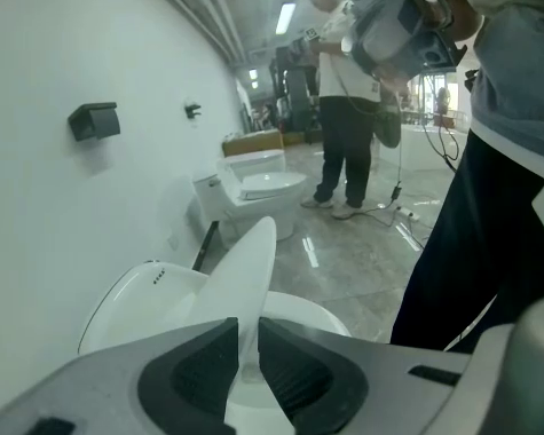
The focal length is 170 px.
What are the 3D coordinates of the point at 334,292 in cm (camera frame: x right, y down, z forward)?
(34.8, 39.6, 87.5)

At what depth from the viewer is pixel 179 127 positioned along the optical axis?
1.16 meters

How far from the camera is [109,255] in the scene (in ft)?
1.51

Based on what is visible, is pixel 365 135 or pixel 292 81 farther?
pixel 292 81

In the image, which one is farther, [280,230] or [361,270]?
[280,230]

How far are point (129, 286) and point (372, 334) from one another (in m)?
0.94

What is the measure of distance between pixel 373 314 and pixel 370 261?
0.36 meters

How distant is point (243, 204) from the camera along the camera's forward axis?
107.2 cm

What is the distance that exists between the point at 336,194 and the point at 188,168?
4.709 ft

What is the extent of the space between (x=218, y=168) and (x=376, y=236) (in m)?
1.19

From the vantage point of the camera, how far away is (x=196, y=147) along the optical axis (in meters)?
1.43

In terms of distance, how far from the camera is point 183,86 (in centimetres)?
128.2

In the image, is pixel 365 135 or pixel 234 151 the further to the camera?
pixel 234 151

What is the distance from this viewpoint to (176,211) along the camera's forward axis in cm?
99.3

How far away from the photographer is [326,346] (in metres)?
0.07

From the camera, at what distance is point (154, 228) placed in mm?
751

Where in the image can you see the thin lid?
[242,266]

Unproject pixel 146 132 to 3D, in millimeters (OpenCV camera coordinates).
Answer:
(-672, -492, 763)
